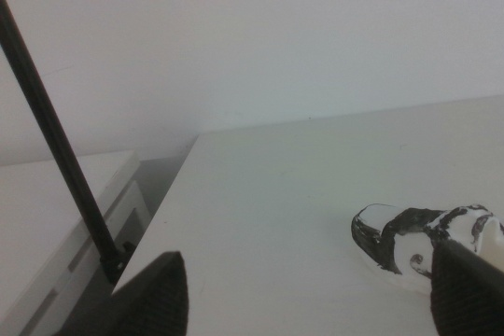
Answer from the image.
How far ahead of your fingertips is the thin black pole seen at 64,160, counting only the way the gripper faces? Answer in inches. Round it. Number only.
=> 12
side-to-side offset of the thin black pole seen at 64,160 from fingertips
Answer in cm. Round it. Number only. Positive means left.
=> 24
